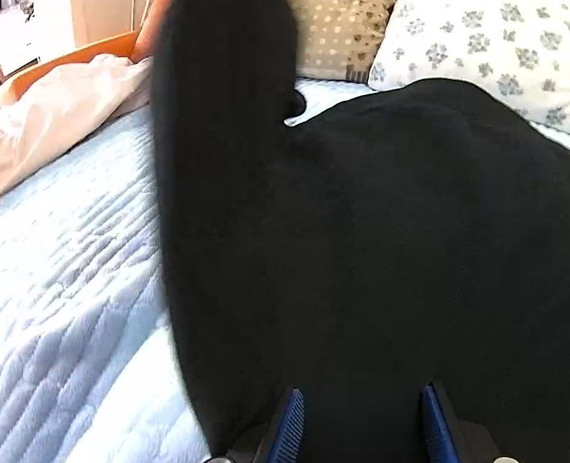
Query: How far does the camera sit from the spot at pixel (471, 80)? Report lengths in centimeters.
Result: Estimated at 48.2 cm.
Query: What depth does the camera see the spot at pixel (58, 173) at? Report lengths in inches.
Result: 16.3 in, roughly.
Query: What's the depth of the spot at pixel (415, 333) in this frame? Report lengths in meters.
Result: Around 0.131 m.
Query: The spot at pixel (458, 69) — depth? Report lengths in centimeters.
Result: The camera is 48.6 cm from the spot at pixel (458, 69).
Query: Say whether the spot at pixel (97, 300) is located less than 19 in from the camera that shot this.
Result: Yes
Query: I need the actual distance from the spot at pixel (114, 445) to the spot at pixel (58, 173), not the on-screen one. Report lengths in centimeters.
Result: Just about 39.3 cm.
